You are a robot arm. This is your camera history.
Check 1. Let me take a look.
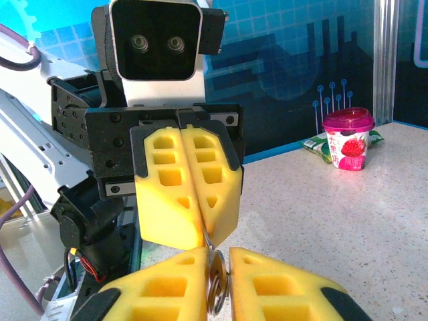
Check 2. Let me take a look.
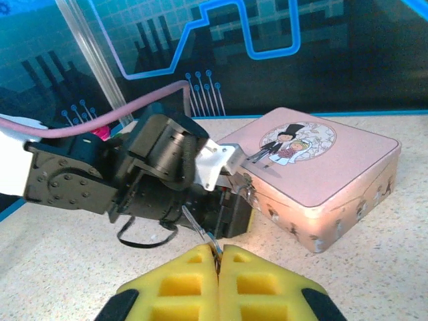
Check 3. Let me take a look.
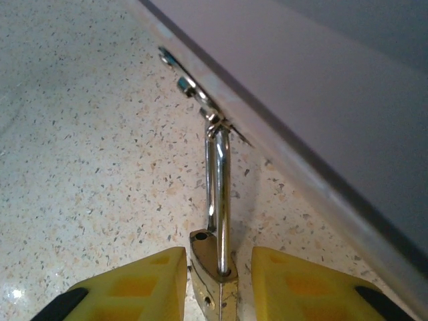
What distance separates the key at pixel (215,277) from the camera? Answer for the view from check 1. 8.7 cm
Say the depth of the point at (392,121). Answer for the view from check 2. 53.4 cm
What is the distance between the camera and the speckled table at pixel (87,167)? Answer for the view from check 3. 17.8 cm
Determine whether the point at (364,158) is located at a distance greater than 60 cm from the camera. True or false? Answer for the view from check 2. False
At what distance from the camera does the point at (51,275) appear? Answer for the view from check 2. 44.7 cm
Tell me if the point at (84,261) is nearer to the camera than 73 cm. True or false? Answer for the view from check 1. True
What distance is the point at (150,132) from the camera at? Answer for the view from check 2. 25.0 cm
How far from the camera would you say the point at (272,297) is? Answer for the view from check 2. 6.0 cm
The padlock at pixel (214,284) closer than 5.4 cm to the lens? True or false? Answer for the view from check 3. False
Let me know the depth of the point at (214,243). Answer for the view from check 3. 10.4 cm
